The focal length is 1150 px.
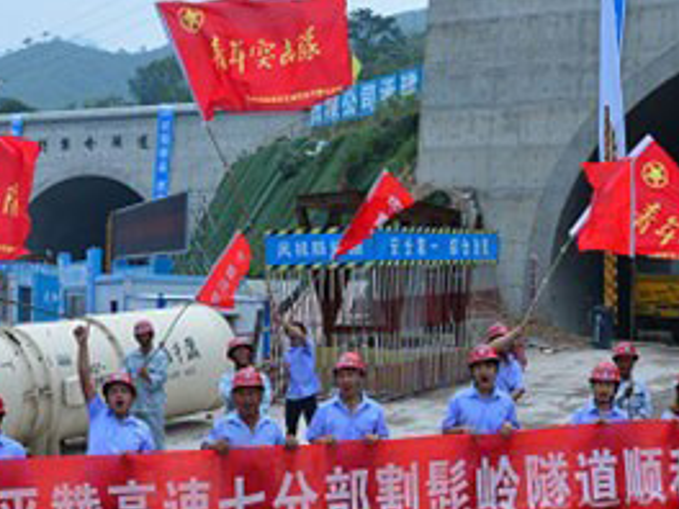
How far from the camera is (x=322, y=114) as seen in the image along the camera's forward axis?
167ft

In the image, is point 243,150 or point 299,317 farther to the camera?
point 243,150

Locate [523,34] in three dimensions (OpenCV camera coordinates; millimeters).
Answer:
(4527, -5390, 28902)

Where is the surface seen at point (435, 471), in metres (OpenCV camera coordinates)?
(0.74, 1.67, 8.71)

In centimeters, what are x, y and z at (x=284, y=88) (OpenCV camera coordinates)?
(-68, -201, 1416)

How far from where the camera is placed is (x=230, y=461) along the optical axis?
8245 millimetres

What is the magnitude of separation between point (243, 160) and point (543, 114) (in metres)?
26.0

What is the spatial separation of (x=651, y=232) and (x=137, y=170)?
50.8m

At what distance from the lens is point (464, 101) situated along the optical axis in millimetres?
29634

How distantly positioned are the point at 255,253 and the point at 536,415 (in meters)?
26.7

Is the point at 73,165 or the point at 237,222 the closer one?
the point at 237,222

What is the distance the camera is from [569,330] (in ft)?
95.1

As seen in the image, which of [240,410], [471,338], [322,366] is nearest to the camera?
[240,410]

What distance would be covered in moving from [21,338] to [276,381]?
5.98 m

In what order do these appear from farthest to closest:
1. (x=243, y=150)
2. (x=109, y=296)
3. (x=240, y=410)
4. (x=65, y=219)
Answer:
(x=65, y=219) → (x=243, y=150) → (x=109, y=296) → (x=240, y=410)

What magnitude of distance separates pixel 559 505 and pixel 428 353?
453 inches

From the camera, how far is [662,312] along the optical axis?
93.5ft

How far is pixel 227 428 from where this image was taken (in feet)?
27.4

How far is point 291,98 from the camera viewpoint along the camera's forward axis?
14017 millimetres

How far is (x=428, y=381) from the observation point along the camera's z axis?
67.5 feet

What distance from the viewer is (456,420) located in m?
8.91

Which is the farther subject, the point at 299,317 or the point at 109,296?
the point at 109,296

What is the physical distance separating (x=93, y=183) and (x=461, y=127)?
39.7m
